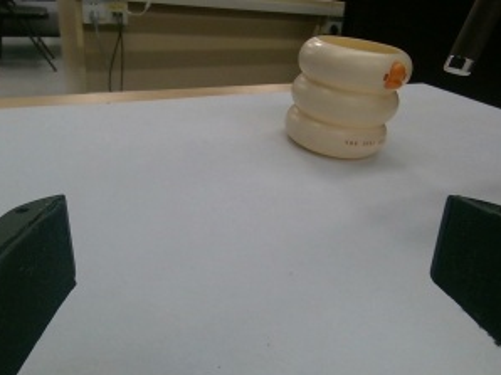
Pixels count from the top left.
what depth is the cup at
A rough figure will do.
323 millimetres
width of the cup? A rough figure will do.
97 millimetres
